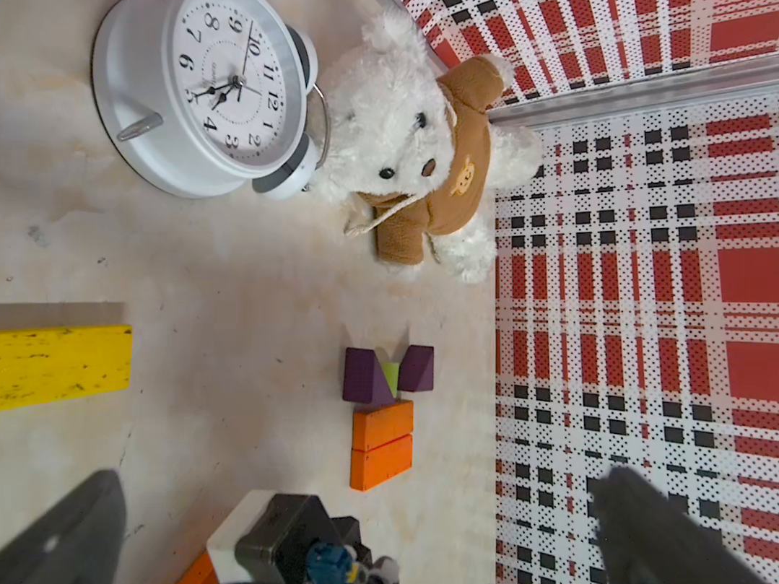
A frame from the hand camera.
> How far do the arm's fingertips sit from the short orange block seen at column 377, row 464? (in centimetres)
36.7 cm.
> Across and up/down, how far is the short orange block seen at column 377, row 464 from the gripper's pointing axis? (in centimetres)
Right by 1.8 cm and down by 28.5 cm.
